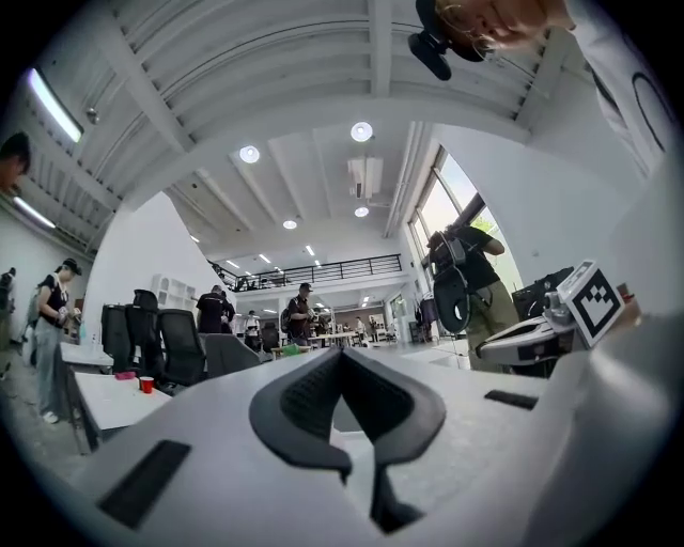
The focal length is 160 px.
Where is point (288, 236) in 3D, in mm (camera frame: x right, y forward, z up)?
(-2531, 7467, 1681)

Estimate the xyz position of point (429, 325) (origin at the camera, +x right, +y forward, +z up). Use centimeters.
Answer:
(287.3, 473.8, -175.5)

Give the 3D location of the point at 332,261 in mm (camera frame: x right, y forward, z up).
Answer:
(-344, 7050, 454)

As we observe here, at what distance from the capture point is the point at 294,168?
16.415 ft

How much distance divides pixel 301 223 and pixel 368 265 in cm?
375.5

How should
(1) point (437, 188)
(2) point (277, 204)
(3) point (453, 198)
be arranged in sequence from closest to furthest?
(3) point (453, 198), (1) point (437, 188), (2) point (277, 204)

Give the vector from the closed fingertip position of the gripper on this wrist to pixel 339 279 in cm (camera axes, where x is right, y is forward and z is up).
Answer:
(-6.7, 649.8, -27.0)

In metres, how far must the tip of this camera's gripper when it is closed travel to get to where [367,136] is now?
4.619

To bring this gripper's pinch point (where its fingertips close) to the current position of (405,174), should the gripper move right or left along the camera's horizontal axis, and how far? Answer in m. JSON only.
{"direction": "right", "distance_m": 1.947}

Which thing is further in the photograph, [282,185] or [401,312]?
[401,312]

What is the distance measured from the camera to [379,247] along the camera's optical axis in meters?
7.123

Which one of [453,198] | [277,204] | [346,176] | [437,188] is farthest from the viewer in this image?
[277,204]

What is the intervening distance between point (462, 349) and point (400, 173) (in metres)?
4.900

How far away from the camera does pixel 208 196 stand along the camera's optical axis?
4907 millimetres

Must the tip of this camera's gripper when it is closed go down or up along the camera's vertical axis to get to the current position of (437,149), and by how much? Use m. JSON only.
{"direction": "up", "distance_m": 3.210}

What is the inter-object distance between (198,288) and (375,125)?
6303 mm

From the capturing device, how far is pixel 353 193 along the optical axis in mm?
5210

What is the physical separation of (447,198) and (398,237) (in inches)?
131.65

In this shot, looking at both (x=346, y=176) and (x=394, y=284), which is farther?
(x=394, y=284)

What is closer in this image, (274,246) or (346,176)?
(346,176)

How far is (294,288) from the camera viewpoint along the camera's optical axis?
21.090 ft

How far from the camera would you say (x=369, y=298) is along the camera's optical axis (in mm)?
7454

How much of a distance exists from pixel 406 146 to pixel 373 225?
402.9cm

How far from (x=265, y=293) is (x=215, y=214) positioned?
4.173 m

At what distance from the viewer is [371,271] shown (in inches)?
263.71

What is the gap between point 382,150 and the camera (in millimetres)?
4214

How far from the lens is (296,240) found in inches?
291.40
